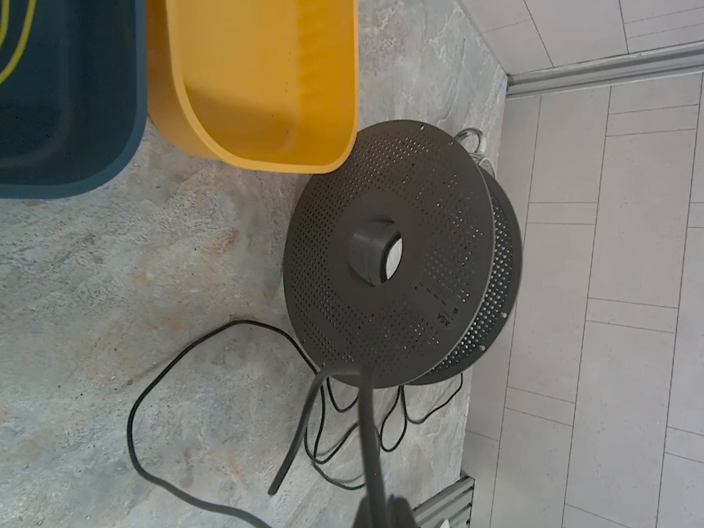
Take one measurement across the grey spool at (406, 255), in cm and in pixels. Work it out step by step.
True size ≈ 19.7 cm
Endpoints: (306, 351), (491, 176)
Size in pixels = sqrt((491 - 306)^2 + (351 - 176)^2) = 255 px
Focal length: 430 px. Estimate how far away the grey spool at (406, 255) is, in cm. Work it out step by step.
Distance from the camera = focal length * true size / size in pixels = 430 * 19.7 / 255 = 33.2 cm
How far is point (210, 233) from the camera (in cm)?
33.3
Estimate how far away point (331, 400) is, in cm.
46.5
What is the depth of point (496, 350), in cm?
83.8
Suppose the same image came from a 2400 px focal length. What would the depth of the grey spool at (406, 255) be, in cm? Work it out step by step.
Distance from the camera = focal length * true size / size in pixels = 2400 * 19.7 / 255 = 185.4 cm
